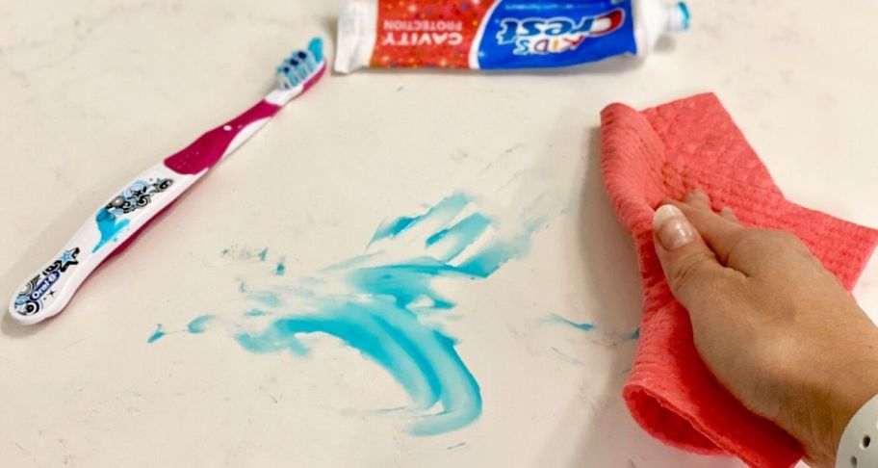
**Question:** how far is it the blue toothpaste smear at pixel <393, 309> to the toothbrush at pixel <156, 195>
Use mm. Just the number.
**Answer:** 100

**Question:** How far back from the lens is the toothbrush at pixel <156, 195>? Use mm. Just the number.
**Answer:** 478

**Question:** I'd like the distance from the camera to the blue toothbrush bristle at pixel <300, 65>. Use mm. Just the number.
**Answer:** 522

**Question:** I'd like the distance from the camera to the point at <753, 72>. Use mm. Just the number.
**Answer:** 545

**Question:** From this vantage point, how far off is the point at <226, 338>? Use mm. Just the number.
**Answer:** 459

